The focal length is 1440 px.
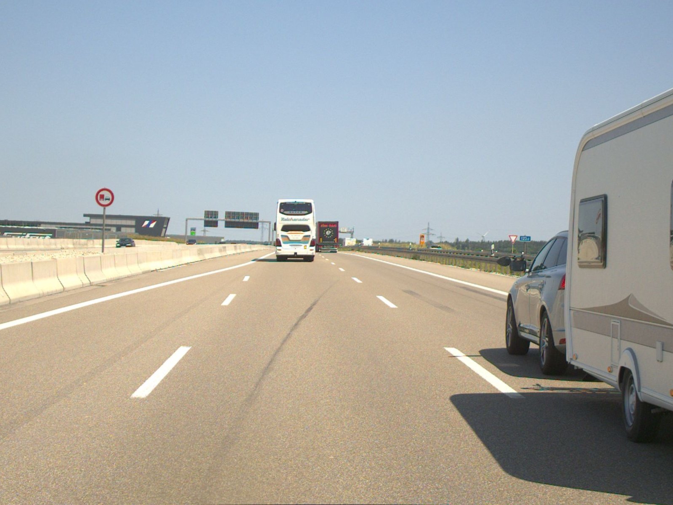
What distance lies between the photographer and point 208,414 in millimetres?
12183

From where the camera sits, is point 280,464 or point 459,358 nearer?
point 280,464

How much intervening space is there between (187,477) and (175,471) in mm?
145

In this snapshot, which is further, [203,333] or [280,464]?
[203,333]

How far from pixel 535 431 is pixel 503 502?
3.14m

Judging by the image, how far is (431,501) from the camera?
27.2 feet

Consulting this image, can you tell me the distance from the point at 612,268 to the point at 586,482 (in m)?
3.25

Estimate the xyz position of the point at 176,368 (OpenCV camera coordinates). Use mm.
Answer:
(-1796, 1293, 16094)

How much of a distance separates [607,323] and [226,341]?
8.99m

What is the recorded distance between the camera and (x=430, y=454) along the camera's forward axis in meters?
10.1

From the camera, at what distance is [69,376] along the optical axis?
15117mm

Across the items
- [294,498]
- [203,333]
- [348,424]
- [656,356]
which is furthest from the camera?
[203,333]

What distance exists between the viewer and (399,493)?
8.64 m

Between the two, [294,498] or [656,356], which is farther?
[656,356]

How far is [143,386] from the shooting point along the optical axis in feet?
46.8

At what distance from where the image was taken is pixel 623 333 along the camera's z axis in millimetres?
11390

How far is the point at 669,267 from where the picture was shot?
9910mm

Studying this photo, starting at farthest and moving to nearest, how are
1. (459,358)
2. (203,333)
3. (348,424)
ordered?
(203,333) > (459,358) > (348,424)

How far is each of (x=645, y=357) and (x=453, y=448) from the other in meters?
1.58

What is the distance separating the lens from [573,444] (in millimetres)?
10749

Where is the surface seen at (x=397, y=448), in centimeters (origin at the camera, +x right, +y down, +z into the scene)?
(44, 141, 1043)

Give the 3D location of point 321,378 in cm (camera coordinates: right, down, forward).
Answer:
(-16, 134, 1531)

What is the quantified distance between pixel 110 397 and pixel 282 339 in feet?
25.7
